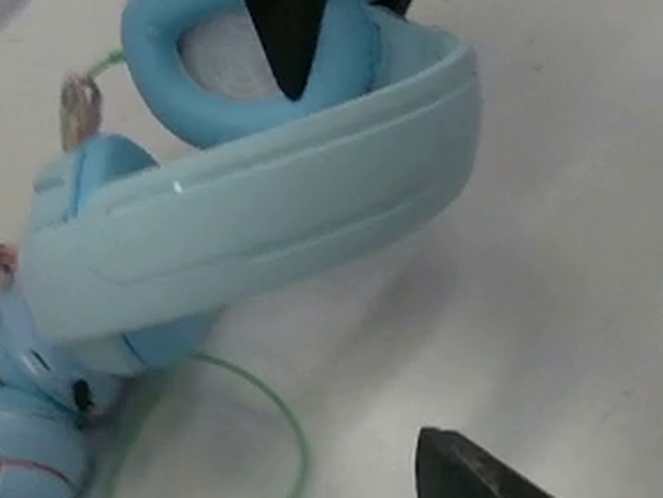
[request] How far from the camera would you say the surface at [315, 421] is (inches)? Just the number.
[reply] 17.2
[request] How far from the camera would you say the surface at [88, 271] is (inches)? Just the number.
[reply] 10.8
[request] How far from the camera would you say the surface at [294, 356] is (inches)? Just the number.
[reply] 18.2
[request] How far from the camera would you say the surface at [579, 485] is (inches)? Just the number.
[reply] 15.2
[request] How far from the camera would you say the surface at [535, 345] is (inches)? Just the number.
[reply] 16.9
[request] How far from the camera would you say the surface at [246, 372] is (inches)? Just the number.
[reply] 18.2
